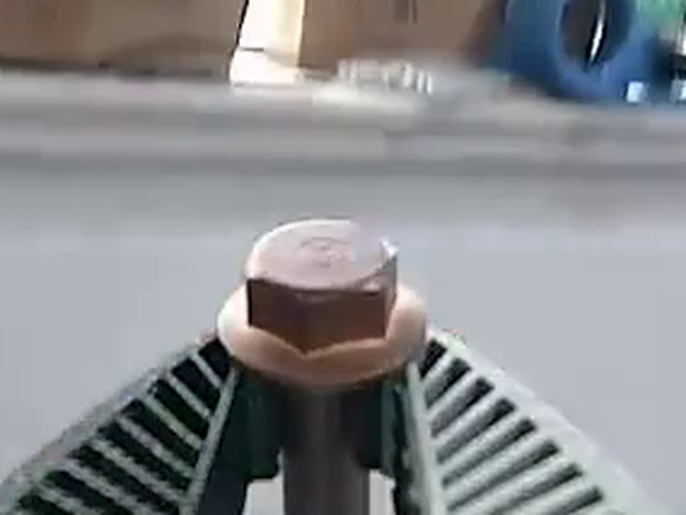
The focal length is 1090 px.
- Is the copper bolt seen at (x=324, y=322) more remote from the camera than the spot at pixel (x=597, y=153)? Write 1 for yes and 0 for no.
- 0
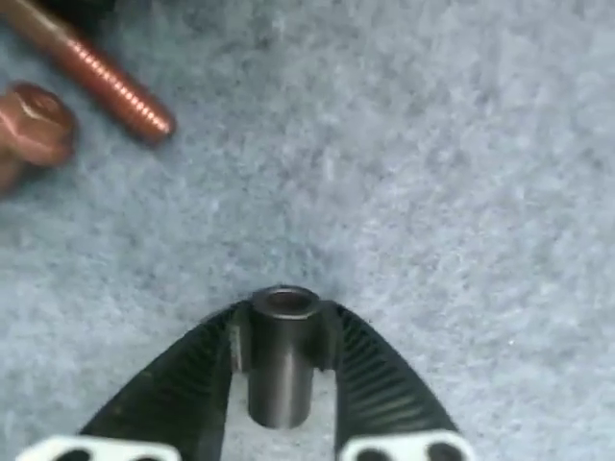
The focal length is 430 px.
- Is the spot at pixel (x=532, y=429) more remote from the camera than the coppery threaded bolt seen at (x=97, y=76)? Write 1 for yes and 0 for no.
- 1
